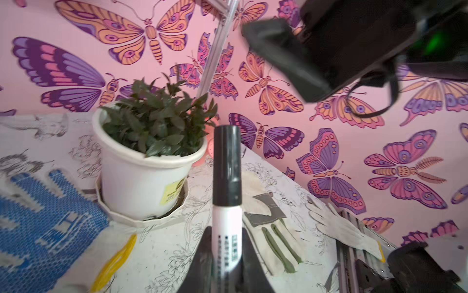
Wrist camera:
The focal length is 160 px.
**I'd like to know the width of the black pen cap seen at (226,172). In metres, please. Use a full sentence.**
The physical width of the black pen cap seen at (226,172) comes out to 0.012 metres.

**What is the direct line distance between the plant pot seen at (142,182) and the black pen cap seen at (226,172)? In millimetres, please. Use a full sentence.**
The distance separating the plant pot seen at (142,182) and the black pen cap seen at (226,172) is roughly 193 millimetres.

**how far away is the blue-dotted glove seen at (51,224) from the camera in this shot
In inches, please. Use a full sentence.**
The blue-dotted glove seen at (51,224) is at a depth of 8.8 inches.

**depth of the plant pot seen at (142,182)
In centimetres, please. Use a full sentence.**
From the viewpoint of this photo, the plant pot seen at (142,182) is 22.4 centimetres away.

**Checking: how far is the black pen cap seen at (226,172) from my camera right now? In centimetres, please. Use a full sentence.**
The depth of the black pen cap seen at (226,172) is 7.2 centimetres.

